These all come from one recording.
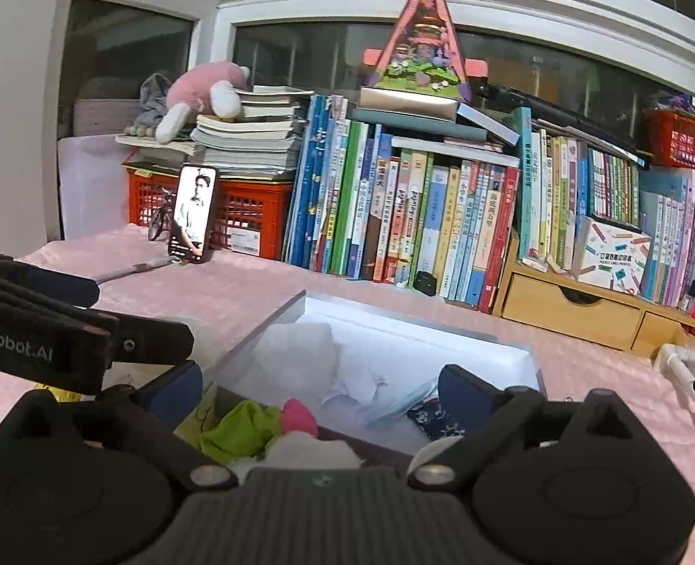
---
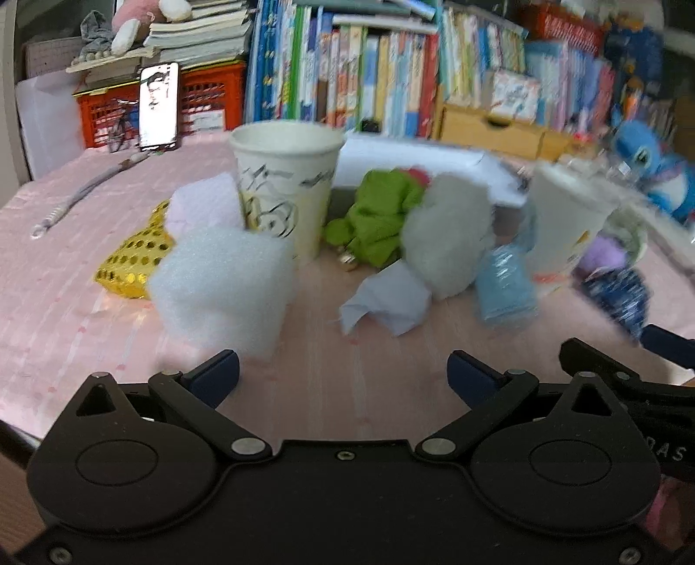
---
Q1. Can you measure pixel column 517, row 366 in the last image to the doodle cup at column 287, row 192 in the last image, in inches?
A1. The actual distance between pixel column 517, row 366 in the last image and the doodle cup at column 287, row 192 in the last image is close to 6.7 in.

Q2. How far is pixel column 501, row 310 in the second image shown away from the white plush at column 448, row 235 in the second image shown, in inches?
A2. The distance separating pixel column 501, row 310 in the second image shown and the white plush at column 448, row 235 in the second image shown is roughly 2.3 in.

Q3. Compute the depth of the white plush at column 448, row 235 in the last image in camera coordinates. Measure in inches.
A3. The depth of the white plush at column 448, row 235 in the last image is 7.2 in.

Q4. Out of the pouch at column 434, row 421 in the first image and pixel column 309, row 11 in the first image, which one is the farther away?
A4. Comparing how far the pouch at column 434, row 421 in the first image and pixel column 309, row 11 in the first image are from the camera, the farther is pixel column 309, row 11 in the first image.

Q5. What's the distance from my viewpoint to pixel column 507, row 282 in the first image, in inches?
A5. Looking through the camera, pixel column 507, row 282 in the first image is about 21.6 in away.

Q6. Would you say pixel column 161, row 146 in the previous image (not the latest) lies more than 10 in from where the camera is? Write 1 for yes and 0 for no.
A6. 1

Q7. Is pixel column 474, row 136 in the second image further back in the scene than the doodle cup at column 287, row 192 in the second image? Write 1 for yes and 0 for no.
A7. 1

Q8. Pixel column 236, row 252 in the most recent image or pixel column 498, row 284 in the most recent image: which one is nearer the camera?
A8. Of pixel column 236, row 252 in the most recent image and pixel column 498, row 284 in the most recent image, the shallower in depth is pixel column 236, row 252 in the most recent image.

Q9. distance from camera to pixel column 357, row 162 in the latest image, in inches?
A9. In camera coordinates, pixel column 357, row 162 in the latest image has a depth of 16.1 in.

